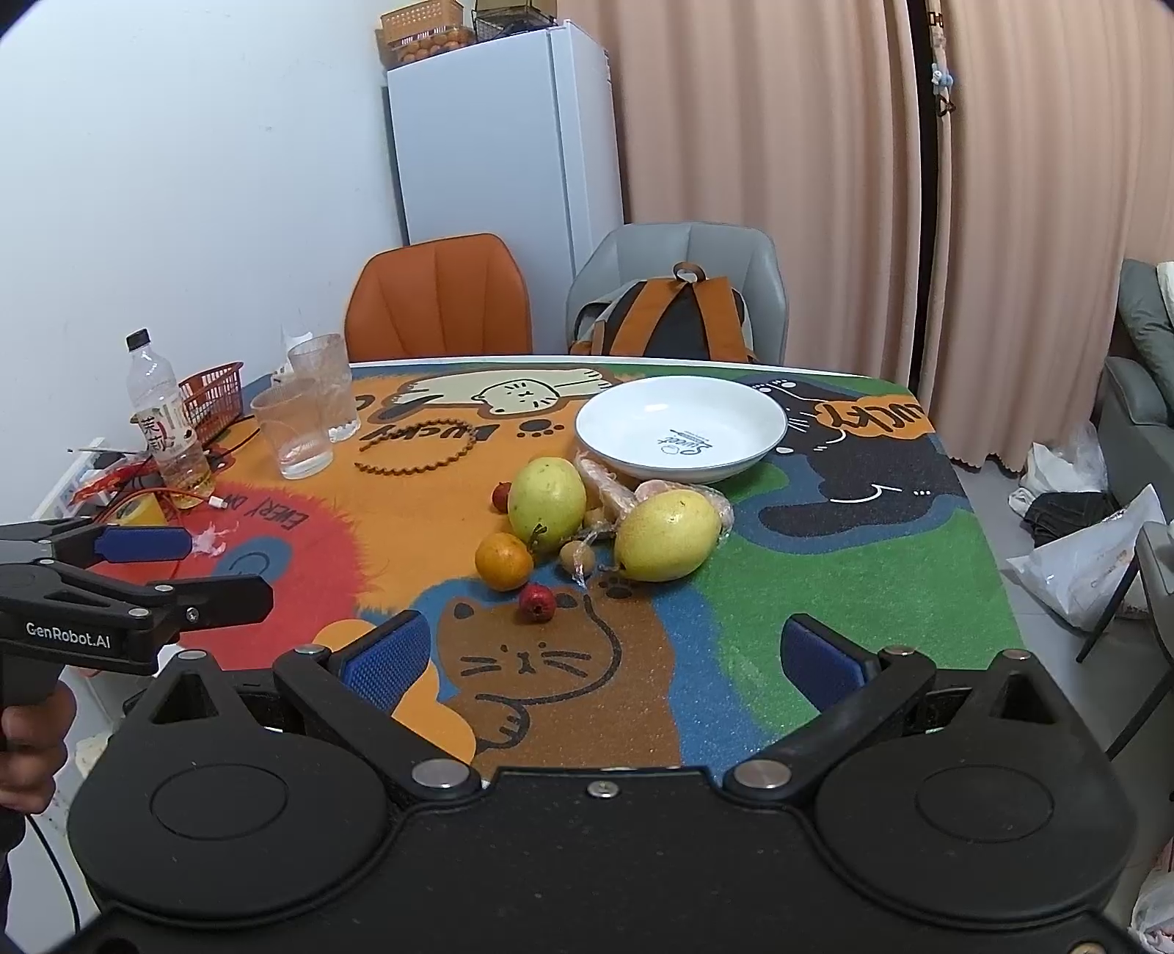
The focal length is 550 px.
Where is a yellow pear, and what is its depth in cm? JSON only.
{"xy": [666, 538], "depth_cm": 36.0}
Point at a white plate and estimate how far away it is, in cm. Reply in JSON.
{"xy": [682, 428], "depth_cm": 57.4}
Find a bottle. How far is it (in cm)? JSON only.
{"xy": [152, 385], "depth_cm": 46.5}
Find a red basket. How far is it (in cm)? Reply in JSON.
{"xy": [213, 402], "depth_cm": 78.4}
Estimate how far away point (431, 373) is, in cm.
82.4
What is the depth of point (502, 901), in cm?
3.8
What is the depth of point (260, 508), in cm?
52.6
